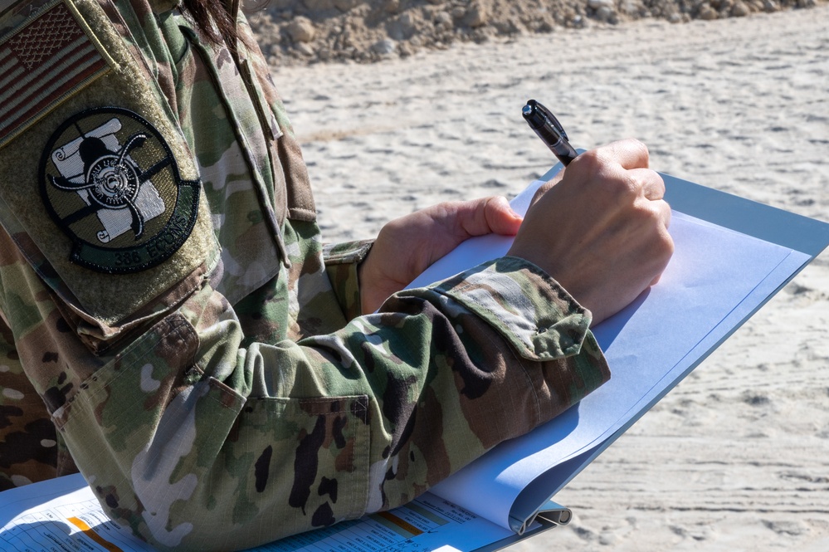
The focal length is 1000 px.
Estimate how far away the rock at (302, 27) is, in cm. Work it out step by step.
Edges: (286, 29), (315, 29)
Actual span ≈ 19.8 cm
Span in the image = 315 − 286 = 29 px
Distance from the camera = focal length × actual span / span in the image = 1000 × 19.8 / 29 = 682.8 cm
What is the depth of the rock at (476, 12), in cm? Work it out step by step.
Edges: (476, 0), (476, 27)
Actual span ≈ 19.5 cm
Span in the image = 27 − 0 = 27 px
Distance from the camera = focal length × actual span / span in the image = 1000 × 19.5 / 27 = 722.2 cm
